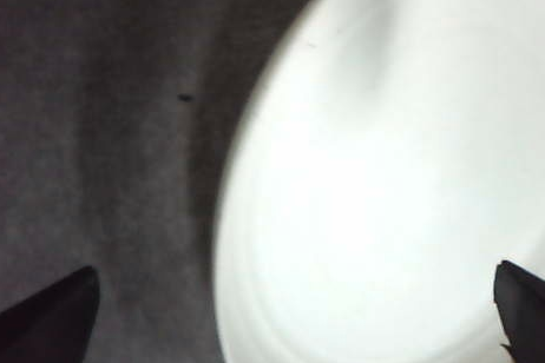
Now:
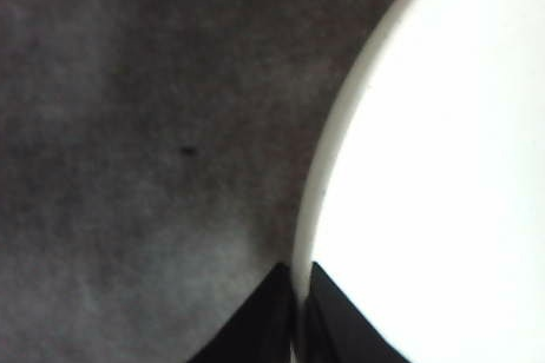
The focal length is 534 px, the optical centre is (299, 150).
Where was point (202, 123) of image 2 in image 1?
[197, 73]
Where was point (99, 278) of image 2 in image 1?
[106, 206]
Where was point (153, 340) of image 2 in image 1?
[152, 269]
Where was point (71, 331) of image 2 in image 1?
[80, 253]
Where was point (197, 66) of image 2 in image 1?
[194, 22]
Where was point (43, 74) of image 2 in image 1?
[64, 20]
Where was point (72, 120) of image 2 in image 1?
[87, 62]
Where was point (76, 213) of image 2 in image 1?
[88, 145]
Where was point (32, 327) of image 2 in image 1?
[47, 245]
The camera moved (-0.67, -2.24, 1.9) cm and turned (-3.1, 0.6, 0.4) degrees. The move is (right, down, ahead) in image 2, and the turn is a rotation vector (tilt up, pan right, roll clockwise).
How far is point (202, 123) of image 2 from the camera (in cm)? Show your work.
Match in image 1: (197, 73)
Lens distortion: small
Corrected for the turn = (197, 73) rotated by (3.1, -0.6, -0.4) degrees = (190, 44)
Disparity in y = 44 - 123 = -79 px
Pixels from centre = 44 - 150 = -106 px
Depth = (focal length · move down - pixels from centre · move ahead) / disparity = (534 · (-2.24) - (-106) · 1.9) / (-79) = (-1196.16 - (-201.4)) / (-79) = -994.76 / (-79) = 12.6 cm
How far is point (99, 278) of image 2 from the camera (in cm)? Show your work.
Match in image 1: (106, 206)
Lens distortion: small
Corrected for the turn = (106, 206) rotated by (3.1, -0.6, -0.4) degrees = (101, 178)
Disparity in y = 178 - 278 = -100 px
Pixels from centre = 178 - 150 = 28 px
Depth = (focal length · move down - pixels from centre · move ahead) / disparity = (534 · (-2.24) - 28 · 1.9) / (-100) = (-1196.16 - 53.2) / (-100) = -1249.36 / (-100) = 12.5 cm
